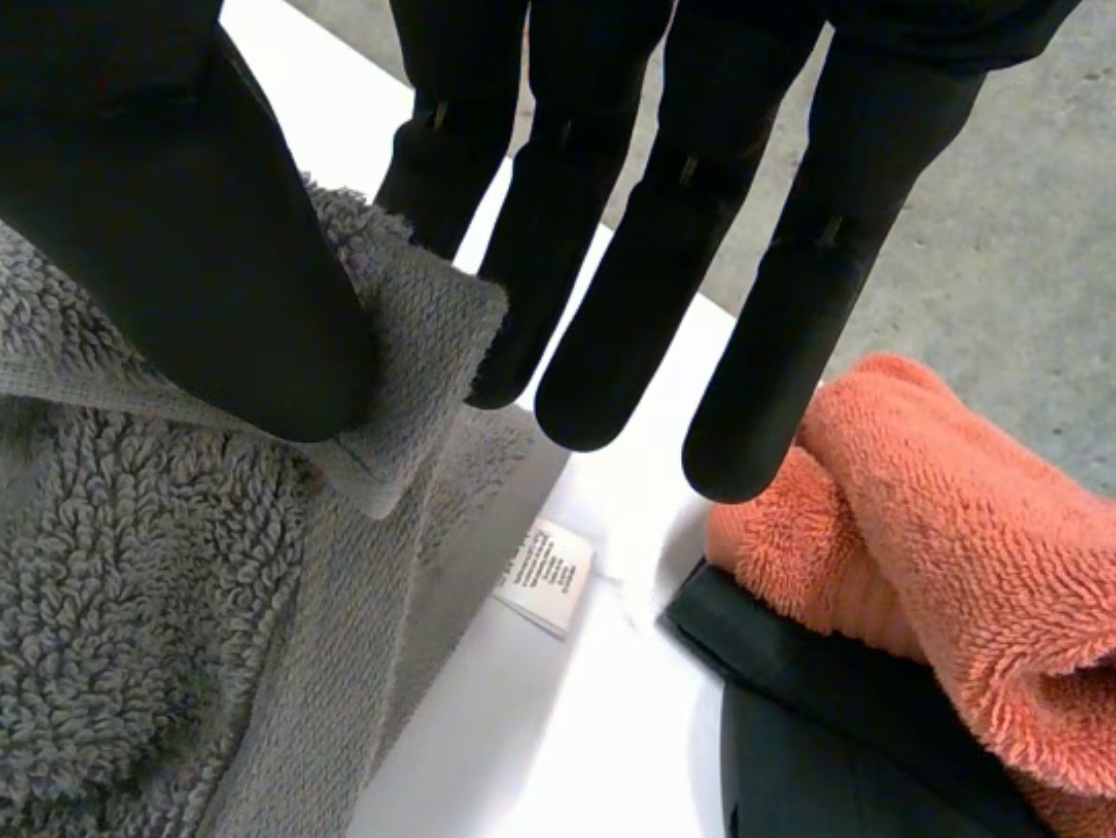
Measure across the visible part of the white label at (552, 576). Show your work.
Actual size ~ 2.5 cm
Endpoints: (514, 555), (582, 594)
Size in the image = sqrt((582 - 514)**2 + (594 - 555)**2) = 78 px
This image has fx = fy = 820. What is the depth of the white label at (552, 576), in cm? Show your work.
Distance from the camera = focal length * actual size / size in the image = 820 * 2.5 / 78 = 26.3 cm
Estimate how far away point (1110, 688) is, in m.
0.175
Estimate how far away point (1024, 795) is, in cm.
22.1
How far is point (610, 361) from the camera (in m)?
0.127
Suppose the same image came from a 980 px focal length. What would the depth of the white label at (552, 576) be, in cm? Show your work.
Distance from the camera = focal length * actual size / size in the image = 980 * 2.5 / 78 = 31.4 cm
